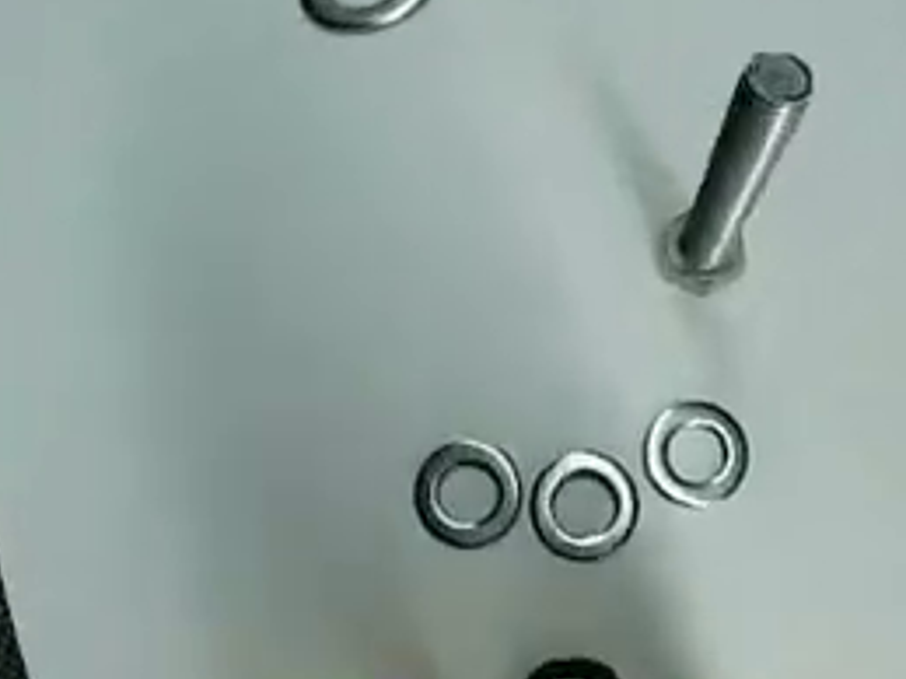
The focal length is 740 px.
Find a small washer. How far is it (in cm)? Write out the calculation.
Location: (582, 467)
Endpoints: (584, 453), (584, 558)
Apparent size = 558 − 453 = 105 px
True size ≈ 2.0 cm
Depth = focal length × true size / apparent size = 740 × 2.0 / 105 = 14.1 cm
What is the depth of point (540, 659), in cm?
13.0
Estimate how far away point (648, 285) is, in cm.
14.5
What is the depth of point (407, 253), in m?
0.148
